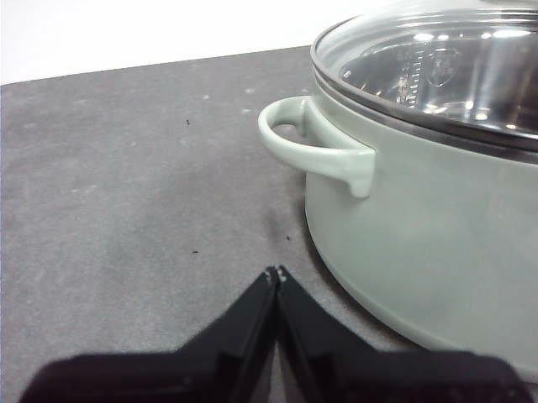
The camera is 7.9 inches above the tabletop.
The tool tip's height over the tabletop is 4.1 inches.
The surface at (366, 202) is 3.8 inches above the tabletop.
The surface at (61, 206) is 0.0 inches above the tabletop.
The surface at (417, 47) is 4.7 inches above the tabletop.
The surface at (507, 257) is 3.7 inches above the tabletop.
